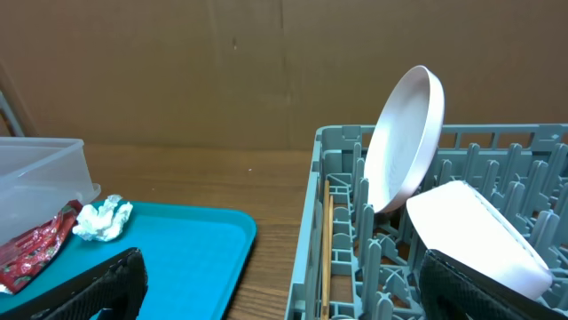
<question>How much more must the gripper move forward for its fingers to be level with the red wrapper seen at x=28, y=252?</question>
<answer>19.9 centimeters</answer>
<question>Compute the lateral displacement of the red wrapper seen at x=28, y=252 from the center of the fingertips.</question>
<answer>31.3 centimeters left</answer>
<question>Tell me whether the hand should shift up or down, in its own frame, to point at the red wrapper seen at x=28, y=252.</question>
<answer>down</answer>
